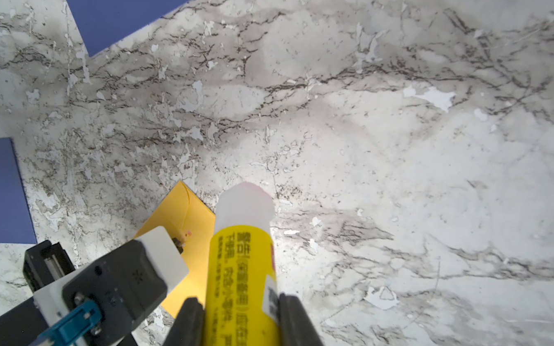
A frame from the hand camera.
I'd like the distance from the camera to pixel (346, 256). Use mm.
Close to 246 millimetres.
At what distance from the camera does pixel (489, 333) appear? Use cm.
Pixel (489, 333) sits about 26 centimetres away.
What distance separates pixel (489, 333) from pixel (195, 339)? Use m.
I get 0.28 metres.
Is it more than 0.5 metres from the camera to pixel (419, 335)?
No
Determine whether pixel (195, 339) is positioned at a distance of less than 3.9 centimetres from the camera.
No
